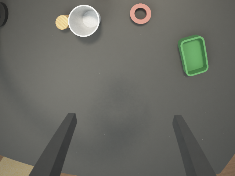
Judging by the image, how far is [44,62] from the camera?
47.1 centimetres

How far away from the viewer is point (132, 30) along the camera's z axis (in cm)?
40.4

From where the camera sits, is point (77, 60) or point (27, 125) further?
point (27, 125)

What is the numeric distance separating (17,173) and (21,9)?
2536 mm

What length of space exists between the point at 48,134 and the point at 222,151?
2.837 feet

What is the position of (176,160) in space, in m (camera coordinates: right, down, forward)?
(0.287, 0.356, 0.659)

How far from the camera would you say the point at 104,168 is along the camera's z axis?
728 mm

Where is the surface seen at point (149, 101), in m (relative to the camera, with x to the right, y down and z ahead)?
(0.107, 0.045, 0.508)

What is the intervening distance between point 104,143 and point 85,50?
0.39 m

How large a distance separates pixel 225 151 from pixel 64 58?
0.86 m

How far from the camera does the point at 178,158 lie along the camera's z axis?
0.65m

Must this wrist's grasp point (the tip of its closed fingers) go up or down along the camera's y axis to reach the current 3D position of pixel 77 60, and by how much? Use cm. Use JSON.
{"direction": "up", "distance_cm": 11.2}

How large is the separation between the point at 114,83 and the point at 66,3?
11.20 inches

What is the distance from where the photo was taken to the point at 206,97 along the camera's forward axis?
1.580ft

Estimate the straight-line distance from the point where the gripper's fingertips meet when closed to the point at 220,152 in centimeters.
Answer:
77.4

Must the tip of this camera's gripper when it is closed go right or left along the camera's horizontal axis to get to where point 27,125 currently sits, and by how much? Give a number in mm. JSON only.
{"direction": "left", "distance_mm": 434}

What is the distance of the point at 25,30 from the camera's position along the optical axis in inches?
16.56

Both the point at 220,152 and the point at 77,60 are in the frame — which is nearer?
the point at 77,60

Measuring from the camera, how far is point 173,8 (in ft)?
1.19

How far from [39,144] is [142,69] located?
0.63m

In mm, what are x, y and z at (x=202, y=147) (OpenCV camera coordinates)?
(397, 283, 609)

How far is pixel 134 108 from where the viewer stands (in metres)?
0.53

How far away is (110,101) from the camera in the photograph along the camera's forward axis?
0.52 meters
